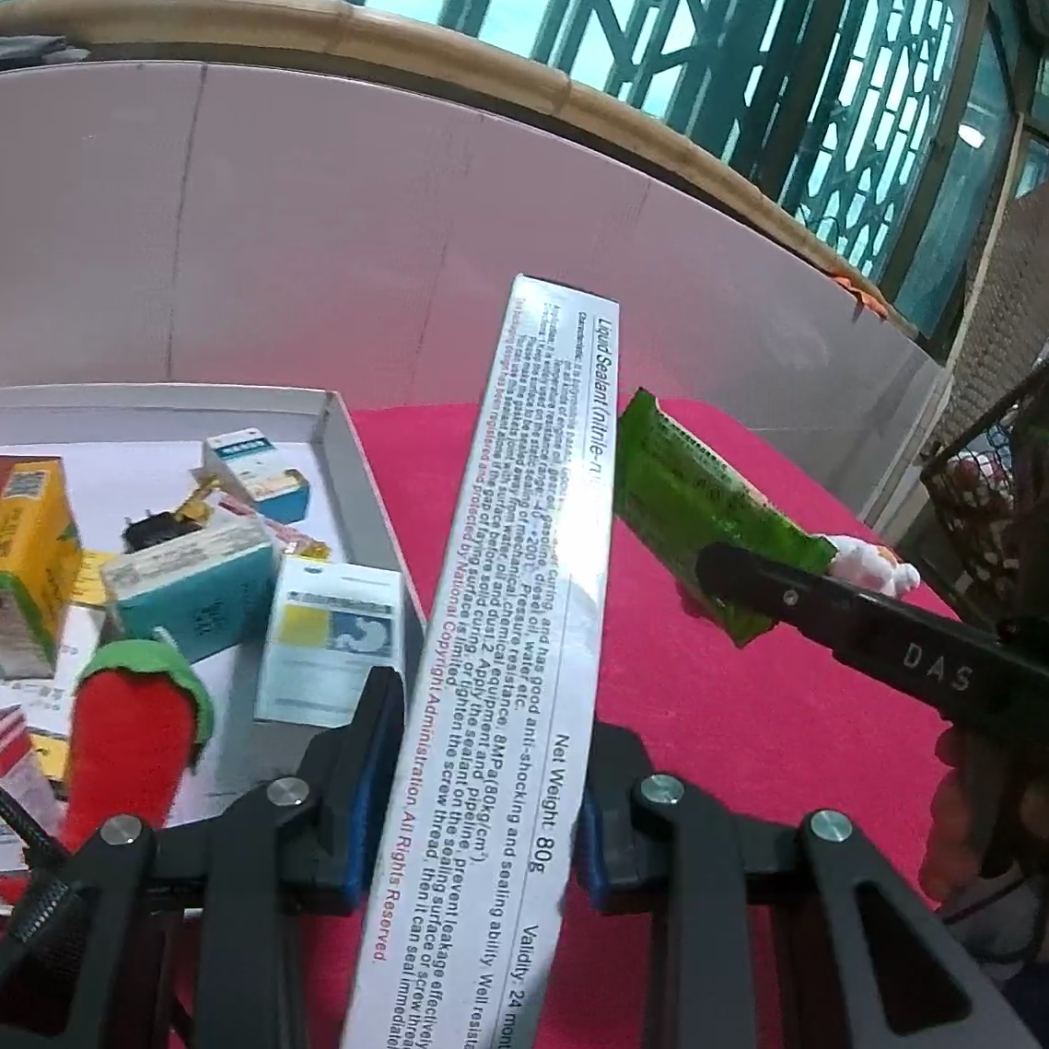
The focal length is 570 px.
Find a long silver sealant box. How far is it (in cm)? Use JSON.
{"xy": [460, 926], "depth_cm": 6.5}
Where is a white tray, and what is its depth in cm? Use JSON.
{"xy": [128, 440], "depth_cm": 32.5}
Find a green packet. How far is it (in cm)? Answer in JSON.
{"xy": [675, 494], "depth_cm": 20.1}
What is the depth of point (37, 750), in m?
0.149
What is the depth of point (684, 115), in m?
0.655
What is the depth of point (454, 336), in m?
0.450
